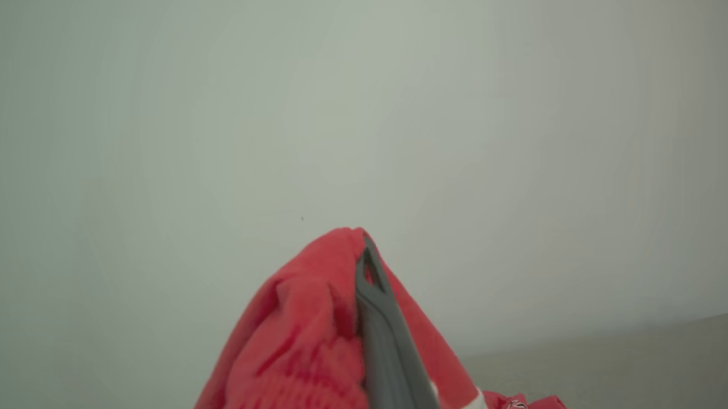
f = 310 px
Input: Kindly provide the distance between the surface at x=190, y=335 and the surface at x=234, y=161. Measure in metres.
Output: 0.353 m.
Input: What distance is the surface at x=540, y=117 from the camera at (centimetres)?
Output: 65.3 cm.
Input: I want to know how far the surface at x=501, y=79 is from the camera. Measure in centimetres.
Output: 63.5 cm.
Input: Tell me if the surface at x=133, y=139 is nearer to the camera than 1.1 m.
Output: Yes.
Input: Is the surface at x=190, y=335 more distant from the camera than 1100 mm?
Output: No.
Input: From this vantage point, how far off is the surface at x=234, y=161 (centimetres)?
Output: 56.3 cm.
